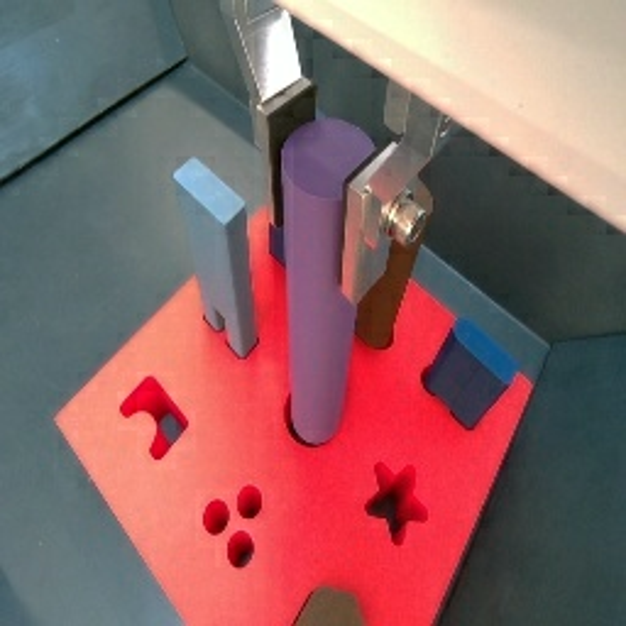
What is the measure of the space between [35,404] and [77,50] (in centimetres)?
30.8

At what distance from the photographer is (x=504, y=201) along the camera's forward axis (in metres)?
0.305

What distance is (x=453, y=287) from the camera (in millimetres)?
364

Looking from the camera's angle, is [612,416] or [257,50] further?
[612,416]

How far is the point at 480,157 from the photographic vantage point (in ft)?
0.992

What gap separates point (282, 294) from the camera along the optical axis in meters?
0.290

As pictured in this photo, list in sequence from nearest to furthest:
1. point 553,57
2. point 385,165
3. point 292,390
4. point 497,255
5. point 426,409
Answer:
point 553,57 → point 385,165 → point 292,390 → point 426,409 → point 497,255

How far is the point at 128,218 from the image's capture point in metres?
0.380

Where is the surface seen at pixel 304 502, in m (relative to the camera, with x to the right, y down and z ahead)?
(-0.001, 0.085, 0.228)

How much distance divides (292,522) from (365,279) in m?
0.138

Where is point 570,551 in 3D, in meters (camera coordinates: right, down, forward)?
(0.157, 0.106, 0.223)

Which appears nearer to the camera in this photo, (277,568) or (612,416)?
(277,568)

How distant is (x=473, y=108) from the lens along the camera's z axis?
0.067 meters

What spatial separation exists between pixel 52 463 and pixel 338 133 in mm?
279

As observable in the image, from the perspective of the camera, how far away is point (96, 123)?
0.439m

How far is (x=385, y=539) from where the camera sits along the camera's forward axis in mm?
221

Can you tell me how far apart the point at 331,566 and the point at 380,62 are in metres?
0.200

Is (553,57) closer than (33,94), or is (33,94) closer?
(553,57)

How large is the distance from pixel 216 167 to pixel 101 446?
0.850 feet

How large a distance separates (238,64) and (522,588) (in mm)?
447

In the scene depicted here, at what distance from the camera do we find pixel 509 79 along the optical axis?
6.1 centimetres

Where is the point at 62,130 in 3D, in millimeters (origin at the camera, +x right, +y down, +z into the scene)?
(-270, -151, 418)

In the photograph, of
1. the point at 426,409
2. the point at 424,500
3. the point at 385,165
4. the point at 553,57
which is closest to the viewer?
the point at 553,57
